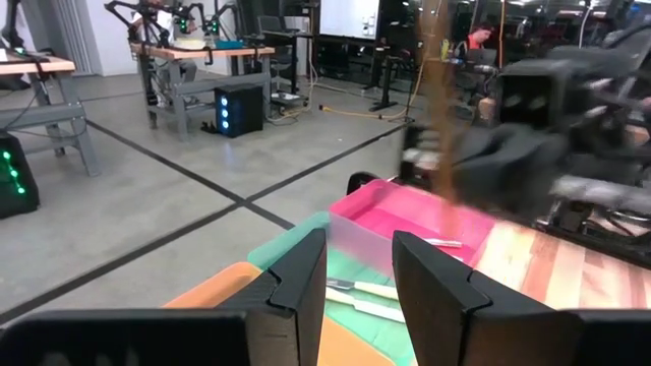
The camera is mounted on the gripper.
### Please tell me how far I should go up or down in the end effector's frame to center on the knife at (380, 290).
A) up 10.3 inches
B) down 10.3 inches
B) down 10.3 inches

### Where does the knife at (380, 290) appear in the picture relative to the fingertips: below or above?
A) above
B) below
B) below

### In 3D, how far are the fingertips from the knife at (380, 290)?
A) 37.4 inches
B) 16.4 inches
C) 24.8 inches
B) 16.4 inches

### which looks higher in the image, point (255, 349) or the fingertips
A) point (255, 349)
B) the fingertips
B) the fingertips

